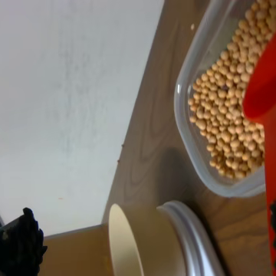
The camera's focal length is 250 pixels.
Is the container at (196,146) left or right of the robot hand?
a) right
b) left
a

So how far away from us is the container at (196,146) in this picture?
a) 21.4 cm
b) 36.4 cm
a

